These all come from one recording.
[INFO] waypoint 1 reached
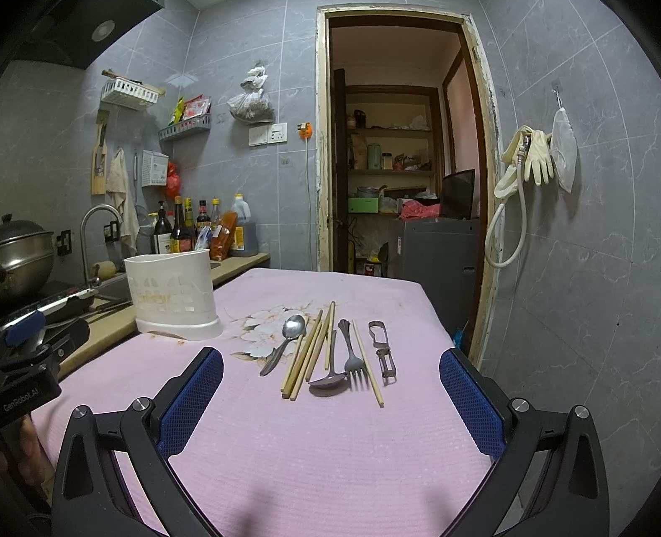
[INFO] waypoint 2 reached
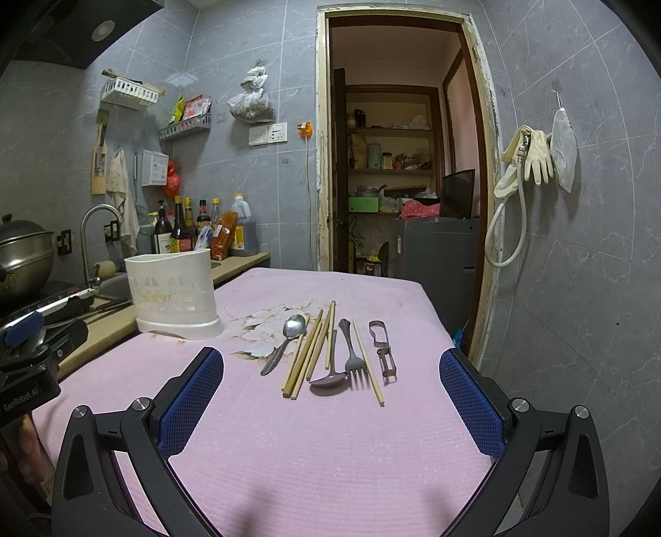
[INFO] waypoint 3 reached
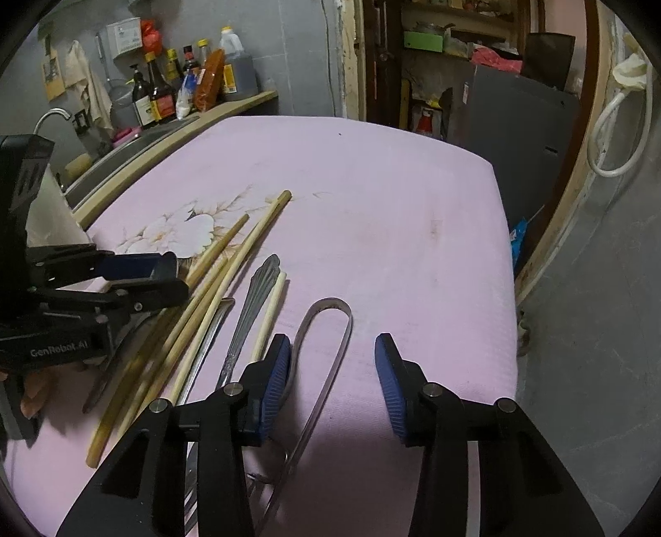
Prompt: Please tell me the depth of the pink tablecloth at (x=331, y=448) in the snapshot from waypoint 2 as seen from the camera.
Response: 17.0 centimeters

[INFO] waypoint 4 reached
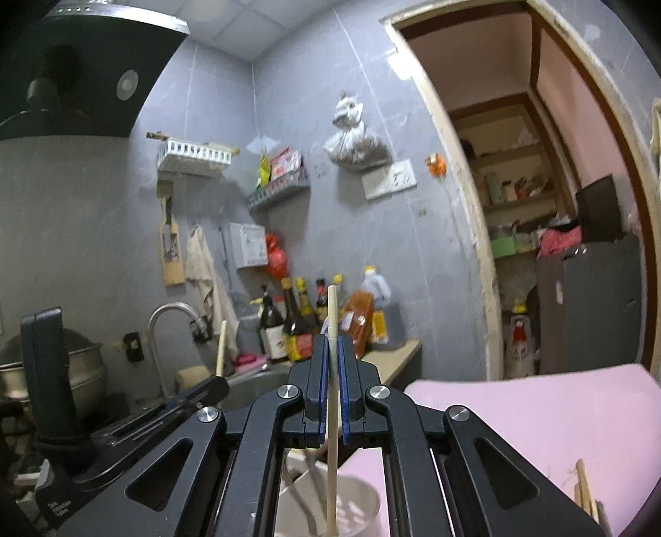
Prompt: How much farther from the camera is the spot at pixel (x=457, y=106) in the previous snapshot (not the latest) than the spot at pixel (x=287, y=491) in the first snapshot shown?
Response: 81.2 centimeters

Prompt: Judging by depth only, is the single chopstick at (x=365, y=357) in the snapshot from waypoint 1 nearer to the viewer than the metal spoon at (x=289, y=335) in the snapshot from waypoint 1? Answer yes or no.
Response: yes

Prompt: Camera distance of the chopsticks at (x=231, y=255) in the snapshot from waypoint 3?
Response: 18.1 centimeters

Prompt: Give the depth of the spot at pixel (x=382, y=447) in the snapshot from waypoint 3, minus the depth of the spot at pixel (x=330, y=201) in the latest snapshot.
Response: -80.6 centimeters

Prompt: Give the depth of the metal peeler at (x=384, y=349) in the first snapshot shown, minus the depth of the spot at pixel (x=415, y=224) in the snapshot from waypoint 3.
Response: 12.4 centimeters

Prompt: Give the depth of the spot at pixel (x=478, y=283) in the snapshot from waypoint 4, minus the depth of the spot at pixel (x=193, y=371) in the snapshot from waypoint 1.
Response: 56.7 centimeters

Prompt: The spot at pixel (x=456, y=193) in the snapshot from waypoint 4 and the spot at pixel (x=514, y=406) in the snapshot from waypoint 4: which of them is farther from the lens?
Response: the spot at pixel (x=456, y=193) in the snapshot from waypoint 4

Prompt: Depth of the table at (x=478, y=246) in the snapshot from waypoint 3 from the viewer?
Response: 16.8 centimeters

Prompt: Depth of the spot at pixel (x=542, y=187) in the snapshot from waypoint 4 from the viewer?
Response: 137.6 centimeters

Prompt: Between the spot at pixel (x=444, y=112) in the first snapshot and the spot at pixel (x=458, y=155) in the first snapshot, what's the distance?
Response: 47.7 centimeters

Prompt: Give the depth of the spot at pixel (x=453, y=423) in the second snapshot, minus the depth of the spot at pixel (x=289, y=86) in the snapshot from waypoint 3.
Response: -43.1 centimeters

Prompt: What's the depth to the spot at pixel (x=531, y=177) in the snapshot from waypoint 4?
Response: 143.7 centimeters

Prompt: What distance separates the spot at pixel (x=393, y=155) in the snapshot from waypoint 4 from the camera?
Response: 75.2 centimeters

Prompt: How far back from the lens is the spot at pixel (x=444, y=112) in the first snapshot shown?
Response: 177.7 centimeters

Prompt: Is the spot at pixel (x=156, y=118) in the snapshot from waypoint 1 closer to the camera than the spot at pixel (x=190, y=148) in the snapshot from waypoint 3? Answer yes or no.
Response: no

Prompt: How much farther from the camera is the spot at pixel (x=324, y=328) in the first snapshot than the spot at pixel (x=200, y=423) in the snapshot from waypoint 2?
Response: 20.4 centimeters

